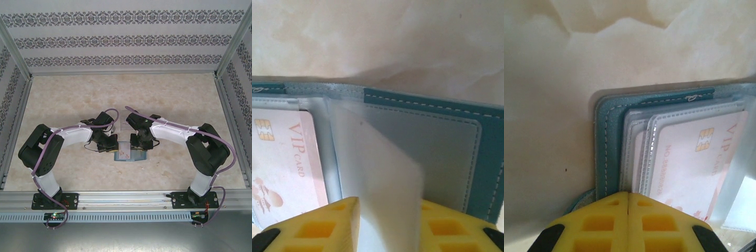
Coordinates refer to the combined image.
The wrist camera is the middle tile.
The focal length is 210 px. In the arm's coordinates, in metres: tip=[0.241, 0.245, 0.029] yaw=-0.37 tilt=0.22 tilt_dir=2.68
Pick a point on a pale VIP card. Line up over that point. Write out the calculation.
Pale VIP card: at (281, 158)
Going straight down, the gripper lands at: (385, 196)
Offset right in the image ≈ -0.056 m
Offset up in the image ≈ 0.012 m
Image right, in the arm's axes = (cos(yaw), sin(yaw)) = (cos(-0.37), sin(-0.37)) = (0.932, -0.362)
Image up, in the arm's axes = (-sin(yaw), cos(yaw)) = (0.362, 0.932)
Move = offset right × image right + offset up × image up = -0.056 × (0.932, -0.362) + 0.012 × (0.362, 0.932) = (-0.048, 0.031) m
Target = tip + move = (0.241, 0.245) + (-0.048, 0.031) = (0.193, 0.276) m
Distance to move = √((-0.048)² + 0.031²) = 0.057 m
Lined up to begin with (within 0.02 m)? 0.057 ≥ 0.02, so no
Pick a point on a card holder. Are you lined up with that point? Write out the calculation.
Card holder: at (496, 158)
Going straight down, the gripper lands at: (385, 196)
Offset right in the image ≈ 0.043 m
Offset up in the image ≈ 0.026 m
Image right, in the arm's axes = (cos(yaw), sin(yaw)) = (cos(-0.37), sin(-0.37)) = (0.932, -0.362)
Image up, in the arm's axes = (-sin(yaw), cos(yaw)) = (0.362, 0.932)
Move = offset right × image right + offset up × image up = 0.043 × (0.932, -0.362) + 0.026 × (0.362, 0.932) = (0.049, 0.009) m
Target = tip + move = (0.241, 0.245) + (0.049, 0.009) = (0.290, 0.254) m
Distance to move = √(0.049² + 0.009²) = 0.050 m
Lined up (within 0.02 m)? 0.050 ≥ 0.02, so no
